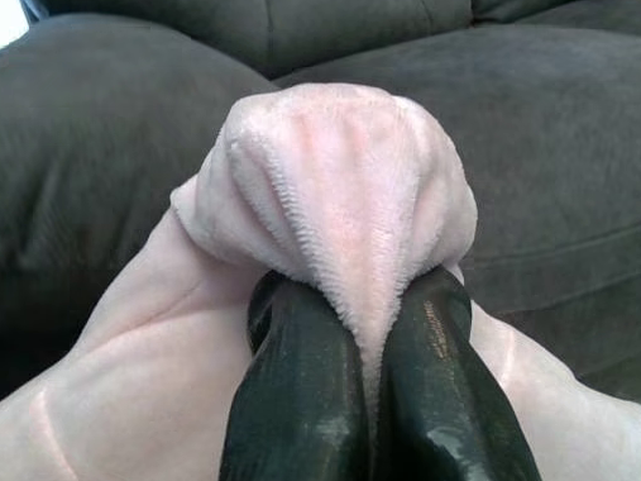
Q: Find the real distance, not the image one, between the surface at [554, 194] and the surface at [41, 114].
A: 0.34m
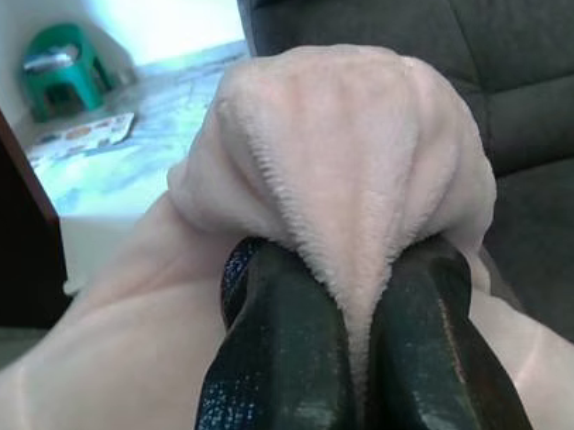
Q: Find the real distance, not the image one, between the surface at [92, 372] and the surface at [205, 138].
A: 0.05m
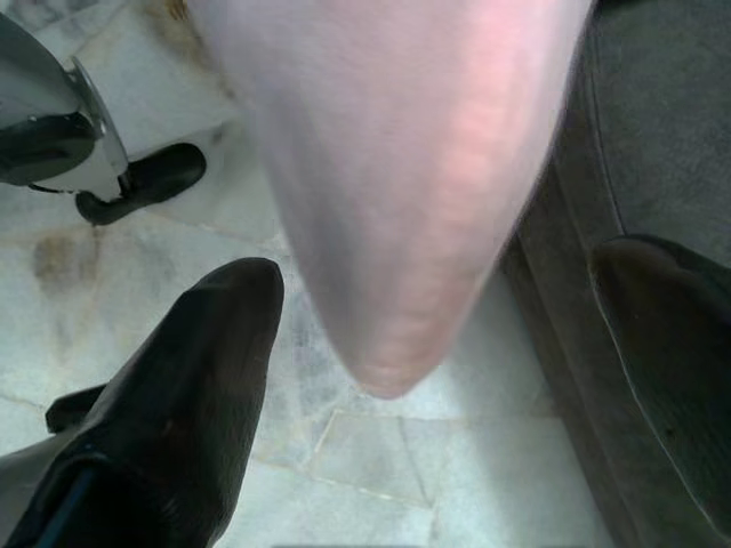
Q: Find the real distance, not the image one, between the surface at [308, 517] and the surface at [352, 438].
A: 0.12m
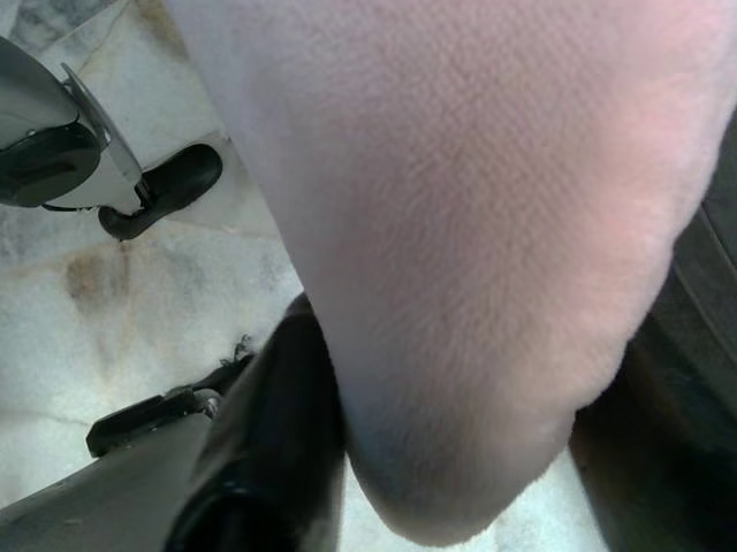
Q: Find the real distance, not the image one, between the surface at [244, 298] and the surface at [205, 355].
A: 0.10m
